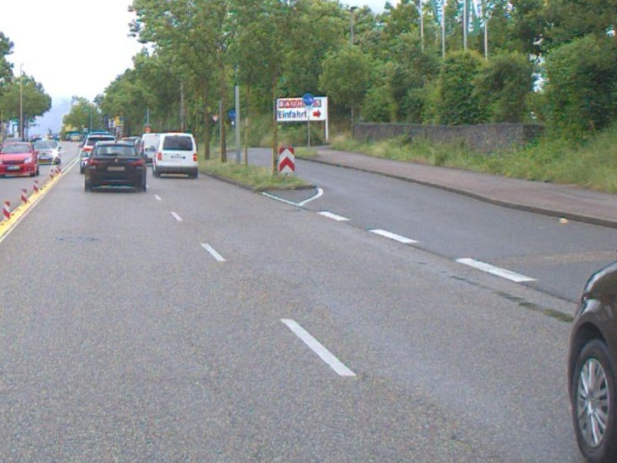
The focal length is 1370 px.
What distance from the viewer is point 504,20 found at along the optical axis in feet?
190

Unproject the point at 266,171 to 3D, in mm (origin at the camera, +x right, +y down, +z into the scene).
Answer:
(-1367, -1874, 45331)

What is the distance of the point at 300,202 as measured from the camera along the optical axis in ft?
114

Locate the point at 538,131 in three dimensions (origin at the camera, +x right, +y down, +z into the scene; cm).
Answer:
(766, -326, 4778)

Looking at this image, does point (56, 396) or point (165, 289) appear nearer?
point (56, 396)

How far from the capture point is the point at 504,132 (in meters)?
50.1

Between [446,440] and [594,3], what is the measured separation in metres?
31.8

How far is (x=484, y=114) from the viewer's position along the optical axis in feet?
196

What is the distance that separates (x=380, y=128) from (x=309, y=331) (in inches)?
2512

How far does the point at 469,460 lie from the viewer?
23.2 feet

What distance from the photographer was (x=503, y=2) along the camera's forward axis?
58576mm

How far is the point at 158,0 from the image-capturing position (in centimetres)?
6338

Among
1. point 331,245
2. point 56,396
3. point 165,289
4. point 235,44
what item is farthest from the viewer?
point 235,44

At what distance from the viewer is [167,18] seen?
62294 mm

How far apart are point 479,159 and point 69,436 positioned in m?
43.7

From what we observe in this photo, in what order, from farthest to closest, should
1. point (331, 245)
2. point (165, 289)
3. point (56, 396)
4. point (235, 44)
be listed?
point (235, 44), point (331, 245), point (165, 289), point (56, 396)

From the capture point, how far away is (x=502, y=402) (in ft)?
28.6

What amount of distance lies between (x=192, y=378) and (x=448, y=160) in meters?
45.5

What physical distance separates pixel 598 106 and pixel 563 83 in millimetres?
2207

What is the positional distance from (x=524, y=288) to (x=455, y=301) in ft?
5.77

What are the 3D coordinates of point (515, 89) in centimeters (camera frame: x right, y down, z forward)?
(766, -508, 5283)

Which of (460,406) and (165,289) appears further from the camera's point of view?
(165,289)
